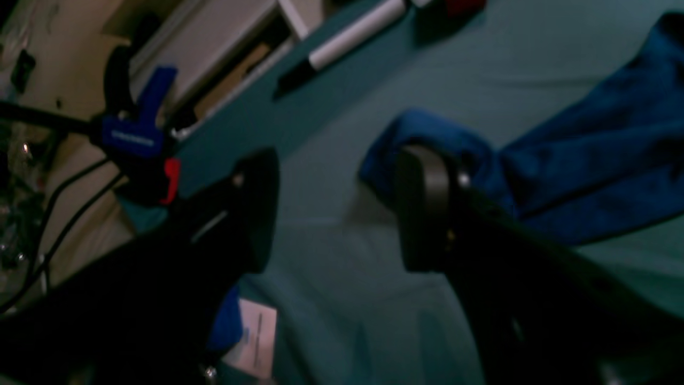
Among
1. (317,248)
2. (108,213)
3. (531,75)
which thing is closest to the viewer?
(531,75)

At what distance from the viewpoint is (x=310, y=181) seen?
28.0cm

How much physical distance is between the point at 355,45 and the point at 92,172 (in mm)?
445

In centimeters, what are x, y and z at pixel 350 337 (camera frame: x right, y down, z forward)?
(0.3, 12.1, 24.8)

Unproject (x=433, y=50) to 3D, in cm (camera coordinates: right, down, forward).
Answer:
(7.1, -12.1, 24.1)

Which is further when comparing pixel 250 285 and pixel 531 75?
pixel 250 285

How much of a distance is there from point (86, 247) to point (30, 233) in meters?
0.168

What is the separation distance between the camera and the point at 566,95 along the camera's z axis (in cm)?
20.0

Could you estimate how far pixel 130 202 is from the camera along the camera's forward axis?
34.7 cm

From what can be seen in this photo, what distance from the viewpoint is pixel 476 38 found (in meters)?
0.229

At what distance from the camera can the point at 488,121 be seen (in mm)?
220

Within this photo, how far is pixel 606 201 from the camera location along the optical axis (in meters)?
0.184

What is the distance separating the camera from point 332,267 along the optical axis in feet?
0.857

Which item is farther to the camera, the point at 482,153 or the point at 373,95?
the point at 373,95

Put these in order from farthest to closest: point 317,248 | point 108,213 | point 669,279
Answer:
point 108,213 → point 317,248 → point 669,279

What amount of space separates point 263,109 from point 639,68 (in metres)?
0.306

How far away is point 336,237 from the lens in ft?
0.860

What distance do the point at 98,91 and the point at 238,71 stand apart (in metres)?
0.252

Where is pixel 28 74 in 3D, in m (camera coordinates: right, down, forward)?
(-0.603, -0.229, 0.534)

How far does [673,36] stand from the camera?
17.7 cm

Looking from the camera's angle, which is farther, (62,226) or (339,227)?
(62,226)

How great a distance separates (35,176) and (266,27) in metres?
0.522

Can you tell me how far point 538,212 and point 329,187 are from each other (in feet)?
0.543
